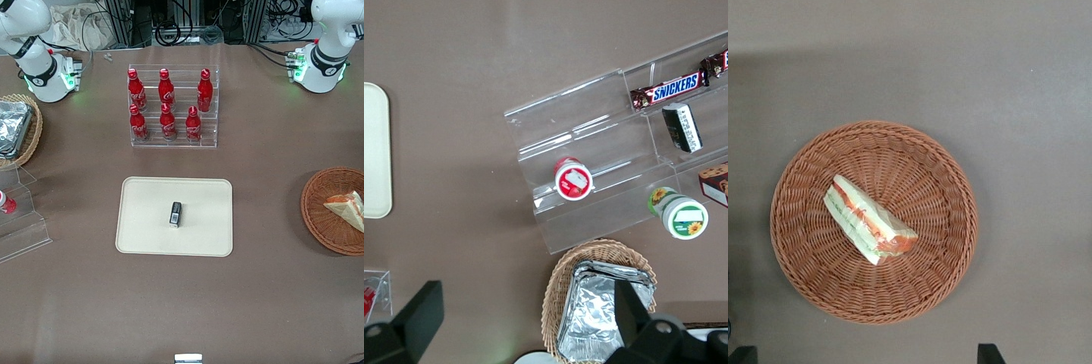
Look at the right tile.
What distance is there between the point at (1087, 115) and the sandwich at (868, 219)?
A) 10.1 cm
B) 37.3 cm
C) 19.4 cm
B)

When you look at this photo, can you tell me which of the two, the sandwich at (868, 219) or the point at (1087, 115), is positioned farther away from the camera that took it?
A) the point at (1087, 115)
B) the sandwich at (868, 219)
A)

Judging from the image, how far is the point at (766, 275) from the point at (743, 270)?
A) 3.8 cm
B) 2.1 cm
C) 1.2 cm
D) 0.7 cm
A)

how far away is the point at (968, 341) from the camera in this shot
A) 143.4 cm
B) 94.0 cm
C) 61.7 cm
D) 40.4 cm
C)

Please tell me the depth of the point at (1004, 232) as seen from the camera.
A) 19.8 cm
B) 60.1 cm
C) 34.5 cm
D) 104.7 cm
B)

The point at (743, 270) is how far from the camera?
A) 60.6 cm
B) 34.0 cm
C) 107.7 cm
A)

Depth estimate for the point at (969, 355), please.
A) 92.5 cm
B) 61.9 cm
B)

What depth would a depth sensor at the camera report for the point at (814, 110)?
A) 58.4 cm
B) 93.7 cm
C) 36.3 cm
A)

